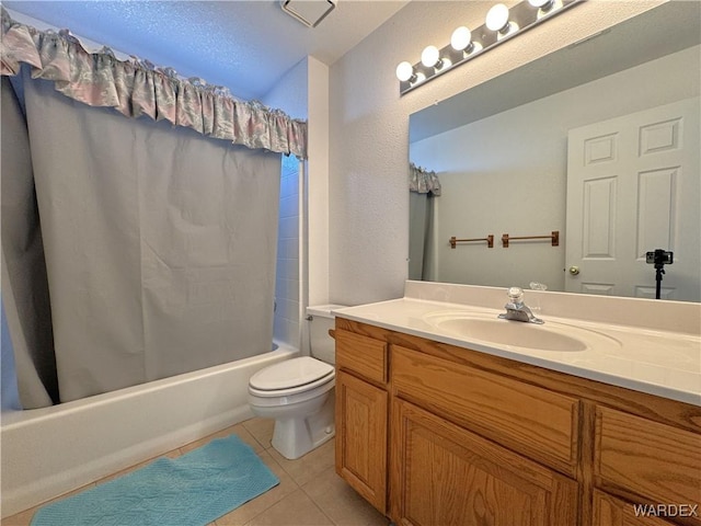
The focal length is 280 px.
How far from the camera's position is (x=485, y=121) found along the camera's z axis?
48.1 inches

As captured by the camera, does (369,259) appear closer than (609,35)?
No

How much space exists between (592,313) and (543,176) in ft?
1.72

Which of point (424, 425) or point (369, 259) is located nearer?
point (424, 425)

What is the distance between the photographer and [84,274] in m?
1.26

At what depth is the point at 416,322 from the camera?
93 centimetres

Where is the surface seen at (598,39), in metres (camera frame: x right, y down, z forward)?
(0.82, -0.74, 0.92)

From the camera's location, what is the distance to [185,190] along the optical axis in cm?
154

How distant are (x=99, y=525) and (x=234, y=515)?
0.48 m

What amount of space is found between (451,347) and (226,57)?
2183 mm

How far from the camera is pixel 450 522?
0.78 m

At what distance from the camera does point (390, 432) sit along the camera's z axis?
0.93 m

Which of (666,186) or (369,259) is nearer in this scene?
(666,186)

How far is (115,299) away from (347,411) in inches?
48.1

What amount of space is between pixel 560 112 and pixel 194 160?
5.68 feet

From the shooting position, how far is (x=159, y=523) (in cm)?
103

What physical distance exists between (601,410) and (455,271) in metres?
0.81

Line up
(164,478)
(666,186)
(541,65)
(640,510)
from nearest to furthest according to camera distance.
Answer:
(640,510)
(666,186)
(541,65)
(164,478)

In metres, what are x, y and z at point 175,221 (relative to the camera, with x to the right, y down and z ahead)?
(-0.95, -0.22, 1.51)

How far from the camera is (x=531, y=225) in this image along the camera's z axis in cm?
110

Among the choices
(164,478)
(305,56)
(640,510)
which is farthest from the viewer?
(305,56)

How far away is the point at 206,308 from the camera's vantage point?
1.63 metres

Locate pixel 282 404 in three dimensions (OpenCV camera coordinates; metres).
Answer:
(-0.31, 0.65, 1.28)
